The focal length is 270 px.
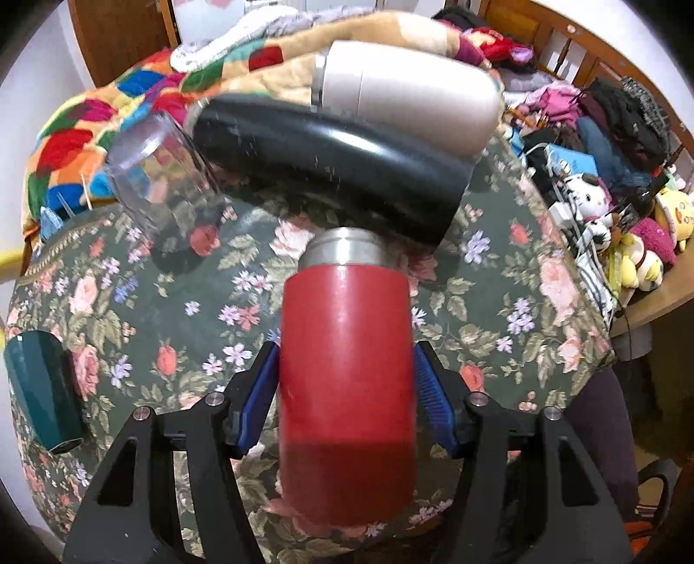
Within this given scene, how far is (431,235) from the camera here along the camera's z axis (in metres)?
0.13

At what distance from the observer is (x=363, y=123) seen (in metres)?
0.13

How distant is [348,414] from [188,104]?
585 mm

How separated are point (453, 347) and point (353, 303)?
87 mm

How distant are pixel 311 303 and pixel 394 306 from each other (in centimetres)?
3.2

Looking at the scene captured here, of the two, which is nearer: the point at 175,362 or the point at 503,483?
the point at 503,483

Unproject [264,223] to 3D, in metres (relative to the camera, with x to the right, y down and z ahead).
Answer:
(-0.057, -0.039, 0.174)

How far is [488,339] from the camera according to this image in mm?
150

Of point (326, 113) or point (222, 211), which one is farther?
point (222, 211)

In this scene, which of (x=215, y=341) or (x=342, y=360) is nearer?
(x=342, y=360)

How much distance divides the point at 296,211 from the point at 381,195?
0.07 meters

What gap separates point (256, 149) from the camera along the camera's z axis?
0.14 m

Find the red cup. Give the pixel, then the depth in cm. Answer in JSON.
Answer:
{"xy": [345, 390], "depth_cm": 8.6}

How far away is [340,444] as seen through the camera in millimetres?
78

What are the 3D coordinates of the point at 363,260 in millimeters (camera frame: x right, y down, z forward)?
(6, -8, 105)

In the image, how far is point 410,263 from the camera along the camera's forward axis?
0.549 feet

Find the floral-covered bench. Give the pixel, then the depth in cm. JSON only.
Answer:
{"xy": [182, 313], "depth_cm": 14.9}

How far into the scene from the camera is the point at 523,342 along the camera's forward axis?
0.15 meters

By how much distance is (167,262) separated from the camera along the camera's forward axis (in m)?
0.16
